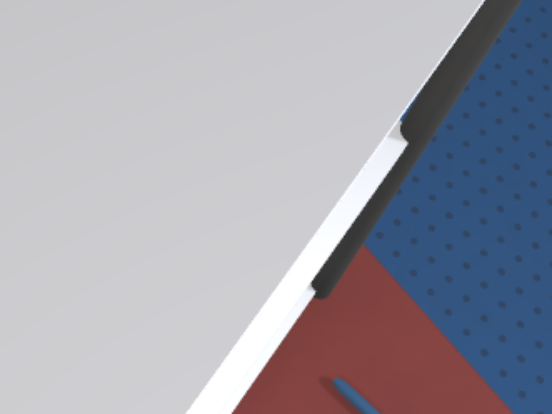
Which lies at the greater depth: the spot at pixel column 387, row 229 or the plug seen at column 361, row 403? the spot at pixel column 387, row 229
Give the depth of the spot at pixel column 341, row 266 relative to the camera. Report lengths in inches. approximately 32.7 in
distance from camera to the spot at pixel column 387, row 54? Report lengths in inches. approximately 16.2 in
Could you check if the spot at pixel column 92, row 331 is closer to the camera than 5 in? no
